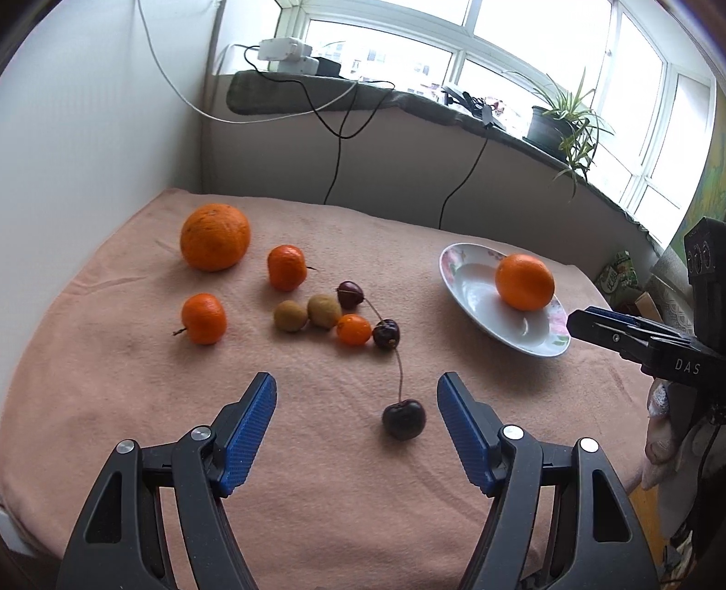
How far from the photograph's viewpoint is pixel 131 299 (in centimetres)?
19.1

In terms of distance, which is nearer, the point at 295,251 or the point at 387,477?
the point at 387,477

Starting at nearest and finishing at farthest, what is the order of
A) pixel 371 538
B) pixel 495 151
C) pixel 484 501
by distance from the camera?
1. pixel 371 538
2. pixel 484 501
3. pixel 495 151

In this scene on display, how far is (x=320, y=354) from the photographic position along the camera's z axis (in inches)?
8.09

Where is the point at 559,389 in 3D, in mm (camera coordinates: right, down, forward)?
(201, 94, 225)

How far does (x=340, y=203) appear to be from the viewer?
1.723 feet

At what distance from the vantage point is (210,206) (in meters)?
0.238

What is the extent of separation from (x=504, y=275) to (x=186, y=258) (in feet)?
1.075

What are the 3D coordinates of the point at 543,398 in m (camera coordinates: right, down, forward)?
(0.170, 0.096, 0.213)

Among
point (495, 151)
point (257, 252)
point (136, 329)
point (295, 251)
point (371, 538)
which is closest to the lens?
point (371, 538)

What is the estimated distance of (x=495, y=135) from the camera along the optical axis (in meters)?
0.450

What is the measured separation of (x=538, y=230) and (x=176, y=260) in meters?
0.739

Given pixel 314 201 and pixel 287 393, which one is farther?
pixel 314 201

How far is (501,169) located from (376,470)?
1.909ft

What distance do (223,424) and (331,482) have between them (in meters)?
0.093

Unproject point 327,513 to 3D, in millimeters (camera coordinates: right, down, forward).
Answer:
(-19, 120, 120)

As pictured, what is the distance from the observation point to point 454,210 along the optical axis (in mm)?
552

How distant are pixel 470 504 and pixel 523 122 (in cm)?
153.1

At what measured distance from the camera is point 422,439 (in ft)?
0.554

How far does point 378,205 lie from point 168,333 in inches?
17.69

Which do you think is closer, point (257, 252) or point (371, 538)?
point (371, 538)

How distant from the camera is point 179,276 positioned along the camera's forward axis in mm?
229

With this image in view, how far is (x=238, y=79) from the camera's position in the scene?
352mm
